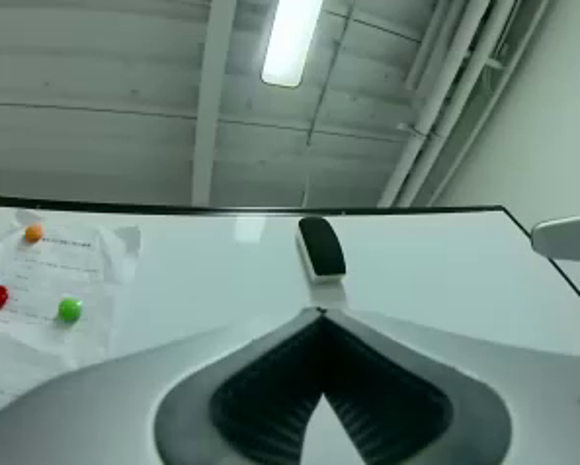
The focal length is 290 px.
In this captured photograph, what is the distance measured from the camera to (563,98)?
1.08 metres

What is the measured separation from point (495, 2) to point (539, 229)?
5.597 ft

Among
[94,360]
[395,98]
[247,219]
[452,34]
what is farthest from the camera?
[395,98]

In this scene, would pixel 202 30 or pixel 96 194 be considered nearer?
pixel 202 30

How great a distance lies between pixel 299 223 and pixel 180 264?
196 millimetres

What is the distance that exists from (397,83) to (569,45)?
1056 millimetres

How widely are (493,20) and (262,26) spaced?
122.4 cm

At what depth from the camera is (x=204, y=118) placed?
1365 millimetres

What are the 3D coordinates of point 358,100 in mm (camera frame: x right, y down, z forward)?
(423, -819, 1678)

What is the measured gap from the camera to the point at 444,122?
1500mm

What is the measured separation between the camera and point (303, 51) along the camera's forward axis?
3.582ft

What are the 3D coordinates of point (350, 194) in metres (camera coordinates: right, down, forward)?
(0.486, -0.300, 2.325)

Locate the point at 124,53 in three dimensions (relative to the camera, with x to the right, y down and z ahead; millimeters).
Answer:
(-855, -846, 1207)

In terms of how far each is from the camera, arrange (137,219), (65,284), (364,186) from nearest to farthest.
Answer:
(65,284) < (137,219) < (364,186)

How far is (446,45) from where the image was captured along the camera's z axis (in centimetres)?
122.4

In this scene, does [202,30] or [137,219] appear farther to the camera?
[202,30]

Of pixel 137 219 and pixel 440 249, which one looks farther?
pixel 440 249

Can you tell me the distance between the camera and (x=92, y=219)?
1.408 ft

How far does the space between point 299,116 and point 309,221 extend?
1385 mm

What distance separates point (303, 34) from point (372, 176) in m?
1.39

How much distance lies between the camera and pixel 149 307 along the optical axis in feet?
1.21

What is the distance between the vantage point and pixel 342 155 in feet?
6.54

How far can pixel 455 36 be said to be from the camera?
3.708ft
